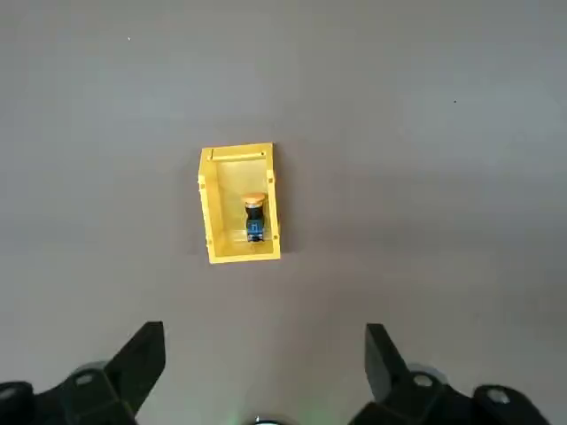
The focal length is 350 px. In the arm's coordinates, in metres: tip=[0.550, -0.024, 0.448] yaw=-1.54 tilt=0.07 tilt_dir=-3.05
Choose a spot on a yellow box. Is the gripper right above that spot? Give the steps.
Yellow box: pixel (213, 213)
Where the gripper would land: (283, 196)
Gap right in the image ≈ -0.113 m
Gap up in the image ≈ -0.021 m
Image right, in the arm's axes = (cos(yaw), sin(yaw)) = (cos(-1.54), sin(-1.54)) = (0.031, -1.000)
Image up, in the arm's axes = (-sin(yaw), cos(yaw)) = (1.000, 0.031)
Move = gap right × image right + gap up × image up = -0.113 × (0.031, -1.000) + (-0.021) × (1.000, 0.031) = (-0.025, 0.112) m
Target = tip + move = (0.550, -0.024) + (-0.025, 0.112) = (0.525, 0.088) m
Length of the move = √((-0.025)² + 0.112²) = 0.115 m
Lined up (within 0.02 m)? 0.115 ≥ 0.02, so no
